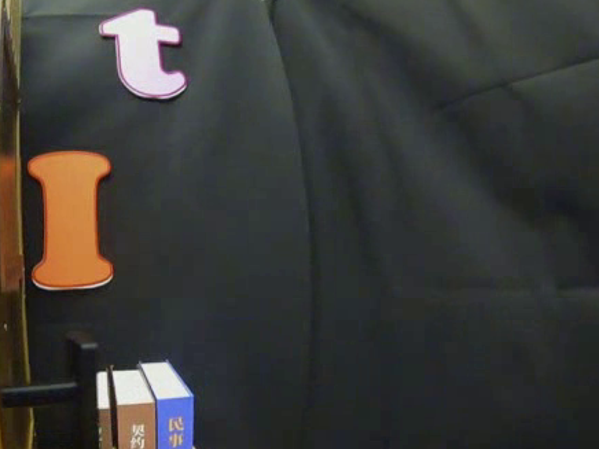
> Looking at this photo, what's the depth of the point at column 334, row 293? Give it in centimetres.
98.5
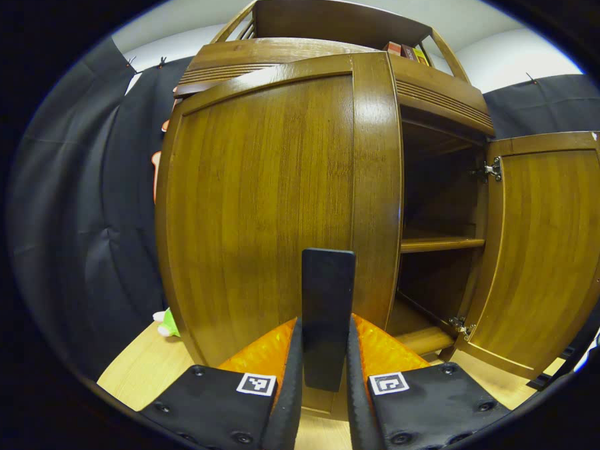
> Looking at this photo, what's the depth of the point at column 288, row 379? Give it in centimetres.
6.6
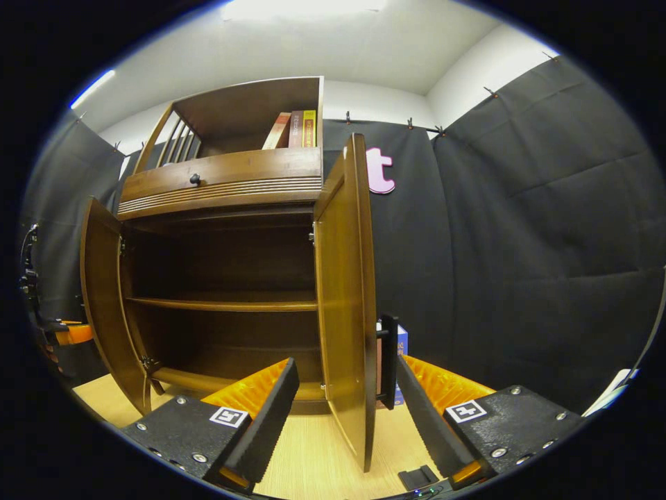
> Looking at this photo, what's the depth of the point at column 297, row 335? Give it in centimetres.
76.3
